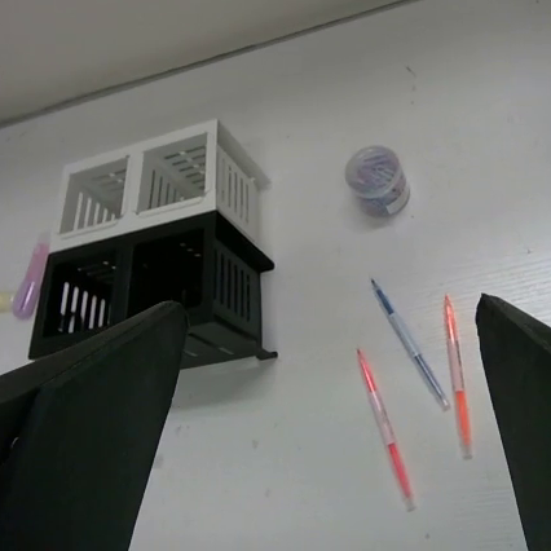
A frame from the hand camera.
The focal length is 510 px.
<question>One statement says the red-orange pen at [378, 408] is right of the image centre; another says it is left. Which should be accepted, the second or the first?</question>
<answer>the first</answer>
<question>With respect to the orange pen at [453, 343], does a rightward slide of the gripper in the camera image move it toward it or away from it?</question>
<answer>toward it</answer>
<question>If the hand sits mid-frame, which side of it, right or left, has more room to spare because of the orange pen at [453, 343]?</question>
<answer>left</answer>
